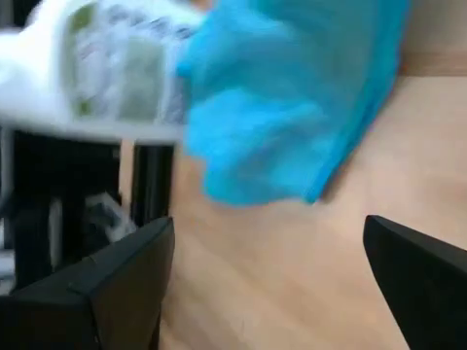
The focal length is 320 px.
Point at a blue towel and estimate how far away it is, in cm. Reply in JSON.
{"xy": [290, 62], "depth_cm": 15.9}
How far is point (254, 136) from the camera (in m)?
0.173
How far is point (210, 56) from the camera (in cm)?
17.2
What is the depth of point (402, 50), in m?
0.156
